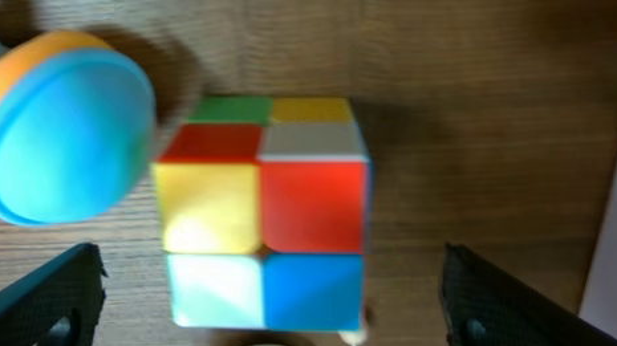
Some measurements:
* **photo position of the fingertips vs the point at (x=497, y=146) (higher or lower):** lower
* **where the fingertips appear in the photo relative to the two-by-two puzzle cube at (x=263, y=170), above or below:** below
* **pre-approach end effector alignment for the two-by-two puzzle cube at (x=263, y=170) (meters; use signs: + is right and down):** [+0.00, -0.02]
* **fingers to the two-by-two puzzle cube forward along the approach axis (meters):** 0.01
